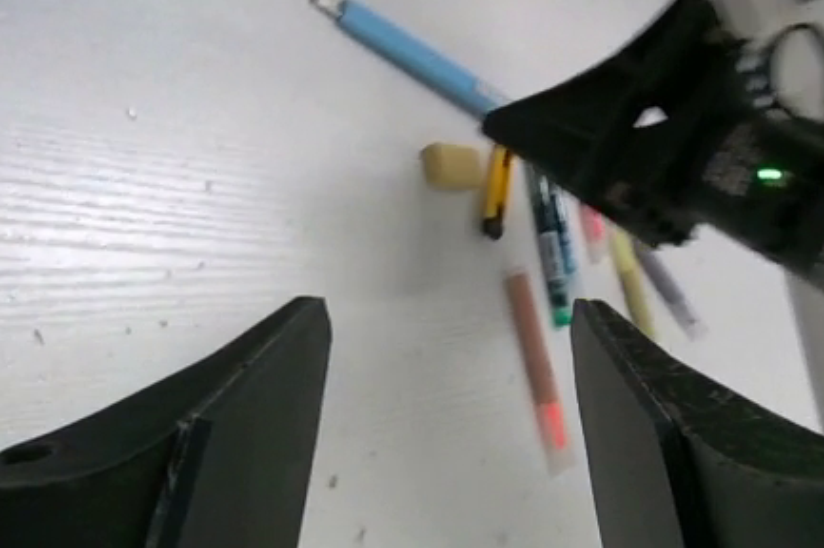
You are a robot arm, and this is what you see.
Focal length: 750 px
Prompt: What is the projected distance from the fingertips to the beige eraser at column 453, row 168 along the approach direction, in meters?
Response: about 0.202 m

